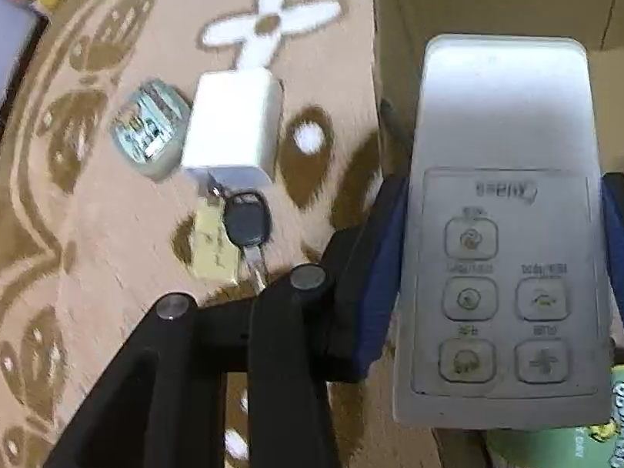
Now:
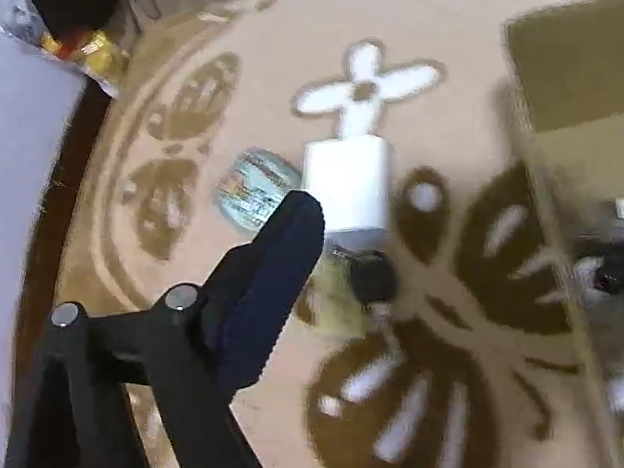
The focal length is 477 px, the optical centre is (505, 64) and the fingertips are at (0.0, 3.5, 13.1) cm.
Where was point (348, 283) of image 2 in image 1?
[224, 223]
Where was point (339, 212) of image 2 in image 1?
[218, 147]
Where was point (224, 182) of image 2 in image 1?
[121, 112]
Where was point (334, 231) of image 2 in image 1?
[210, 166]
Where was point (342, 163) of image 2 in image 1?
[226, 95]
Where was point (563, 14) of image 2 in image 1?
out of view
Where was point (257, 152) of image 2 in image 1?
[155, 83]
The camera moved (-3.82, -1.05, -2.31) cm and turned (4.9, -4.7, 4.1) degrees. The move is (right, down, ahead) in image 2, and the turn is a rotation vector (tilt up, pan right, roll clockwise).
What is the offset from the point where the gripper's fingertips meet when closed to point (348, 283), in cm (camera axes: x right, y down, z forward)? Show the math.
Match in image 1: (224, 223)
Lens distortion: too large to triangulate
Depth by eye: about 24.6 cm
Right of the camera: about -9.2 cm
Down from the camera: about 12.8 cm
Offset = (right, down, depth) - fingertips = (-9.2, 12.8, 24.6) - (0.0, 3.5, 13.1) = (-9.2, 9.3, 11.5) cm
Between the fingers? no
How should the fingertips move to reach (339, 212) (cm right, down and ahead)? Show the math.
Match in image 1: (218, 147)
Lens distortion: too large to triangulate
Depth by eye: about 25.0 cm
Right of the camera: about -9.5 cm
Down from the camera: about 8.4 cm
Offset = (right, down, depth) - fingertips = (-9.5, 8.4, 25.0) - (0.0, 3.5, 13.1) = (-9.5, 4.9, 11.9) cm
Between the fingers? no
